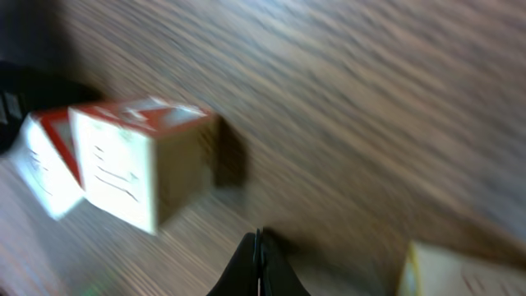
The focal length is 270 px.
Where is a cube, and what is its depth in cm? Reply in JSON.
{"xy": [145, 138], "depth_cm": 6.6}
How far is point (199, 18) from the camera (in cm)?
8.1
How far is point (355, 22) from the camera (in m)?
0.064
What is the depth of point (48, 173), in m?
0.091
